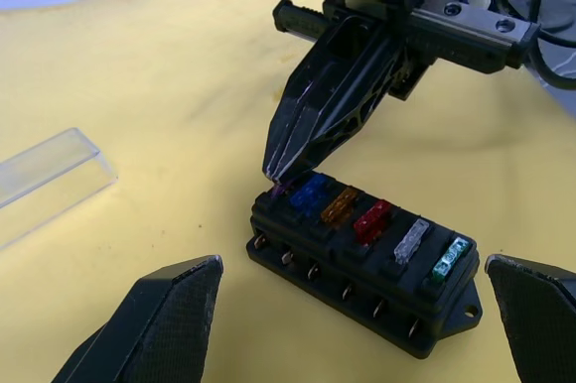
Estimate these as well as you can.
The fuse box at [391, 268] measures 4.9 centimeters across.
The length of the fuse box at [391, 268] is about 10.1 centimeters.
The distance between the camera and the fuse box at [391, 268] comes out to 14.4 centimeters.
